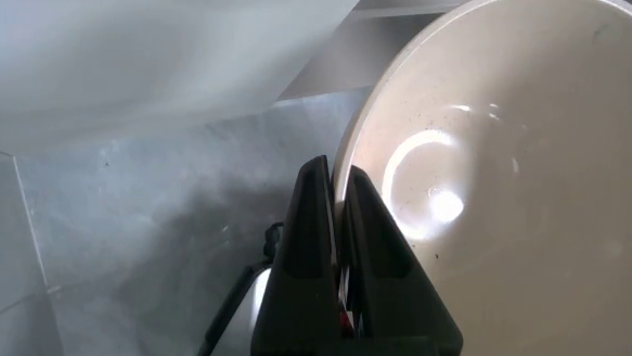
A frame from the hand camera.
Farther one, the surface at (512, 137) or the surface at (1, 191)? surface at (1, 191)
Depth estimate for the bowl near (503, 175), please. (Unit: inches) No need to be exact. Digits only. 7
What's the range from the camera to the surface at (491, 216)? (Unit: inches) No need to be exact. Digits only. 7
